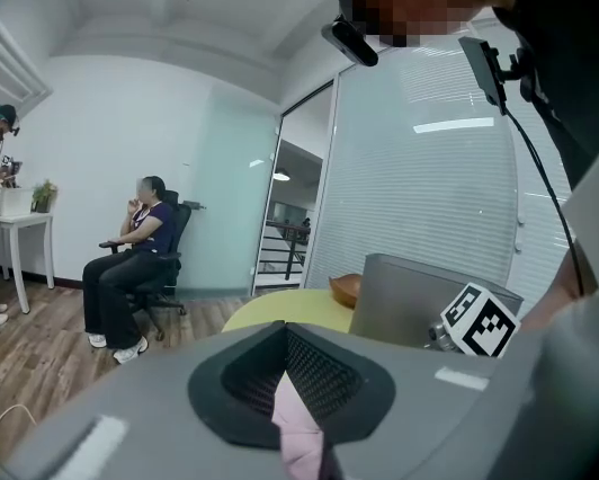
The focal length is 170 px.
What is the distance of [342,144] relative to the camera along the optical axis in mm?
1135

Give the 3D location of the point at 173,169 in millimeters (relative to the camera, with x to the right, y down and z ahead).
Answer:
(-1245, -719, 1375)

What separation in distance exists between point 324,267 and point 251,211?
1191 millimetres

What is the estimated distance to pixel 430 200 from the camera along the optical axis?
0.702 m

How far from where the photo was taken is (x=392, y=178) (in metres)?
0.856

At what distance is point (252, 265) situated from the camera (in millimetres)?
2069

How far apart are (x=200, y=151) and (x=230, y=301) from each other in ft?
5.655

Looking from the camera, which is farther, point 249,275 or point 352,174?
point 249,275

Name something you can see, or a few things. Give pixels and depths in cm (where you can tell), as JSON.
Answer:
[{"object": "office chair", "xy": [181, 229], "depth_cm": 131.0}, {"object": "pink cloth", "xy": [298, 427]}, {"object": "small white table", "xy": [19, 224]}]

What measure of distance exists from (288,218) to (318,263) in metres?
1.636

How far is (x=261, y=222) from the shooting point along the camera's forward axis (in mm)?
2044

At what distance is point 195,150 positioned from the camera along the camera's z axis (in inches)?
57.32

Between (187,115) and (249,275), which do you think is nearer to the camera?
(187,115)

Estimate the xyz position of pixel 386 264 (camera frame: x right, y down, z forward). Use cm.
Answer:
(17.9, 4.9, 32.9)

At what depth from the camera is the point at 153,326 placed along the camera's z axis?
1.059 metres

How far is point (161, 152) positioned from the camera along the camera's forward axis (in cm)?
126.5

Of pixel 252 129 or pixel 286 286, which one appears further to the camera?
pixel 286 286

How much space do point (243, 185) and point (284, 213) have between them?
958mm
